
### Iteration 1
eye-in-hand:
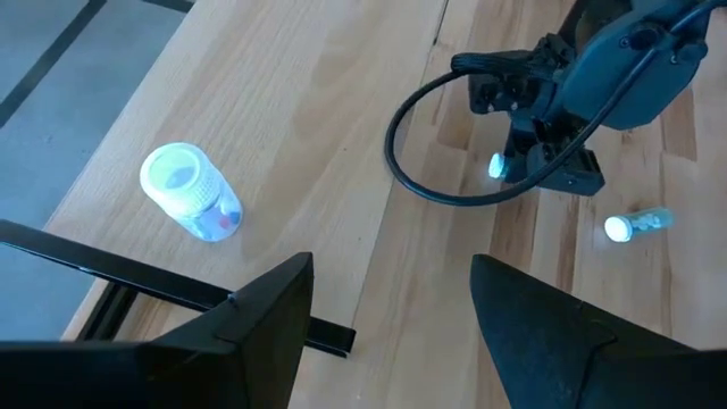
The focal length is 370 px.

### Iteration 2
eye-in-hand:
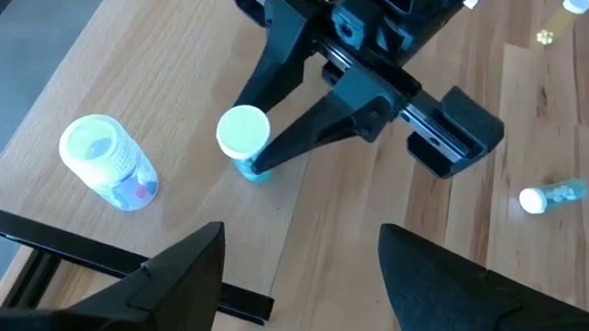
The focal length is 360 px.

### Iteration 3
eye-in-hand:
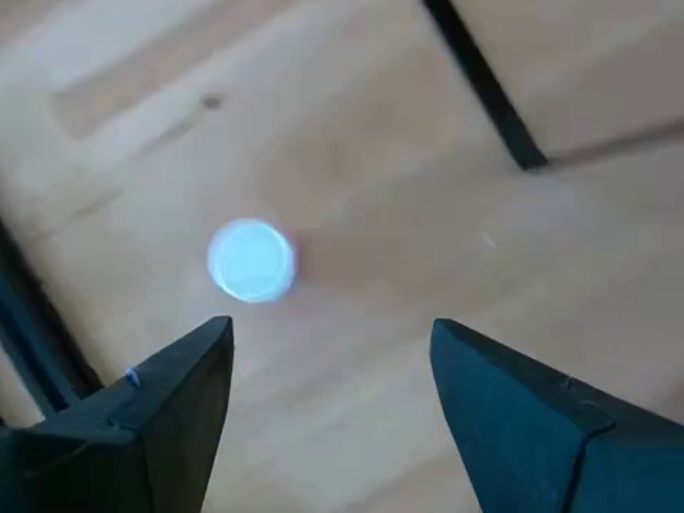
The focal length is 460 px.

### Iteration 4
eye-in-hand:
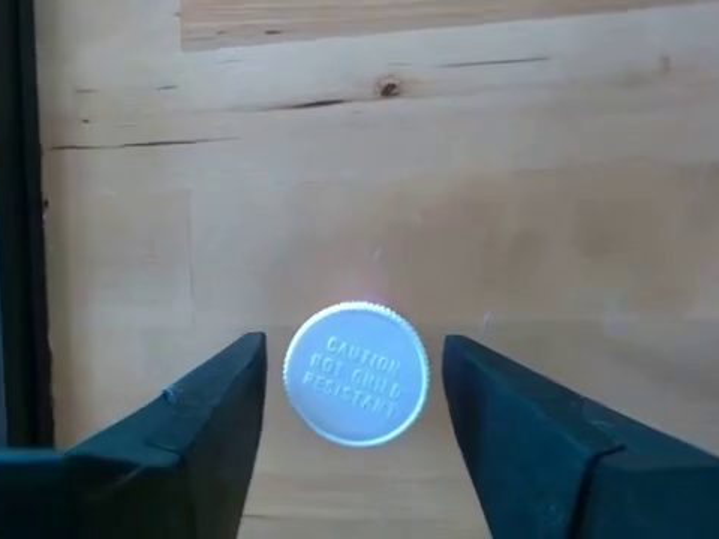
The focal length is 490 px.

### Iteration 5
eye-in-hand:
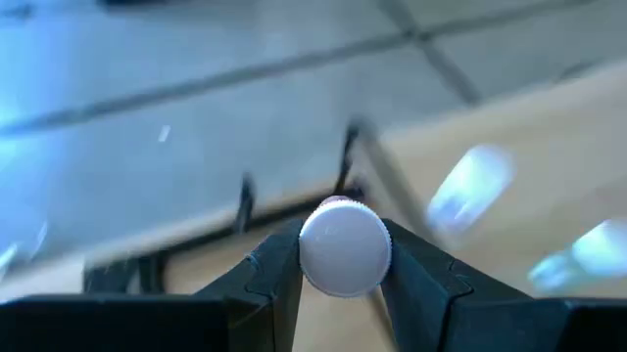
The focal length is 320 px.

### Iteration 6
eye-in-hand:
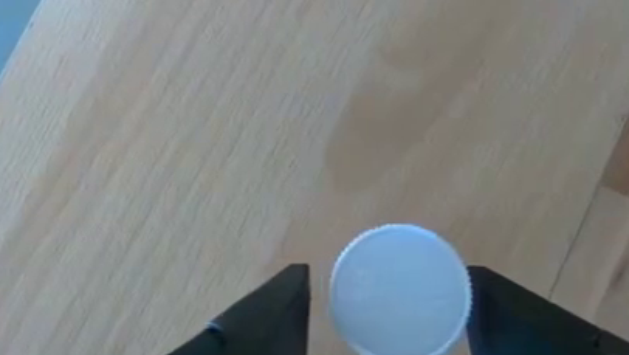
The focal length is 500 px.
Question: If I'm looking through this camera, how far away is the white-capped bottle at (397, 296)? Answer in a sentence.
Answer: The camera is separated from the white-capped bottle at (397, 296) by 90 millimetres.

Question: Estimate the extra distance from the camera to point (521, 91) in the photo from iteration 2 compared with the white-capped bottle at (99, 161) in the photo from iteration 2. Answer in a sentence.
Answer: Relative to the camera, point (521, 91) in the photo from iteration 2 is deeper than the white-capped bottle at (99, 161) in the photo from iteration 2 by 308 millimetres.

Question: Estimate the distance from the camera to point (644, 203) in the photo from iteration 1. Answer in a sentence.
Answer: From where the picture was taken, point (644, 203) in the photo from iteration 1 is about 409 millimetres away.

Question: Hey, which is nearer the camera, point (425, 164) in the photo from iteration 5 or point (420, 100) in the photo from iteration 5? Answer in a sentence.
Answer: Comparing point (425, 164) in the photo from iteration 5 and point (420, 100) in the photo from iteration 5, the smaller distance from the camera belongs to point (425, 164) in the photo from iteration 5.

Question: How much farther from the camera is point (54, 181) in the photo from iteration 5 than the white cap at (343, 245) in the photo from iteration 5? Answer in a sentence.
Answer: The depth gap between the white cap at (343, 245) in the photo from iteration 5 and the farther point (54, 181) in the photo from iteration 5 is 1305 millimetres.

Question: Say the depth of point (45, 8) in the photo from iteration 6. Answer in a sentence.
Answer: Point (45, 8) in the photo from iteration 6 sits 184 millimetres from the camera.

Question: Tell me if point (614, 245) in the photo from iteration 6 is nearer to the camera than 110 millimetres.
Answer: no

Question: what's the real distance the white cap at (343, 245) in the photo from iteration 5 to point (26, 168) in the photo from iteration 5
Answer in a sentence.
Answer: The 3D distance between the white cap at (343, 245) in the photo from iteration 5 and point (26, 168) in the photo from iteration 5 comes to 1879 millimetres.

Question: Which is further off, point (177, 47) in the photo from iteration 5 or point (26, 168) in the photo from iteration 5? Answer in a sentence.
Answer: When point (177, 47) in the photo from iteration 5 and point (26, 168) in the photo from iteration 5 are compared by camera distance, the farther is point (177, 47) in the photo from iteration 5.

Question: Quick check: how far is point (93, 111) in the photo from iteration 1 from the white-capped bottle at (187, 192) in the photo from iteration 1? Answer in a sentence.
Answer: Going straight from point (93, 111) in the photo from iteration 1 to the white-capped bottle at (187, 192) in the photo from iteration 1 covers 1560 millimetres.

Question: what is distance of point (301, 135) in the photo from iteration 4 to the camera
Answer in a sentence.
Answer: Point (301, 135) in the photo from iteration 4 is at a depth of 157 millimetres.

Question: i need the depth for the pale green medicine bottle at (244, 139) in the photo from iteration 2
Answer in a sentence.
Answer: The estimated depth of the pale green medicine bottle at (244, 139) in the photo from iteration 2 from the camera is 182 millimetres.

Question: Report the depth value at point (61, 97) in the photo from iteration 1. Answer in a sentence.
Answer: Point (61, 97) in the photo from iteration 1 lies at roughly 1379 millimetres from the camera.

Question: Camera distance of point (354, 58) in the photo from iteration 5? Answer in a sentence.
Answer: The photo places point (354, 58) in the photo from iteration 5 at a depth of 1868 millimetres.

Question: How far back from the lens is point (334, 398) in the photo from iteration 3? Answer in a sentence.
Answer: Judging by eye, point (334, 398) in the photo from iteration 3 is 223 millimetres from the camera.

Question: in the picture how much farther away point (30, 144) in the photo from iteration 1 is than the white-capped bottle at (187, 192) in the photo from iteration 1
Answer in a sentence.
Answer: Along the optical axis, point (30, 144) in the photo from iteration 1 is offset behind the white-capped bottle at (187, 192) in the photo from iteration 1 by 1136 millimetres.

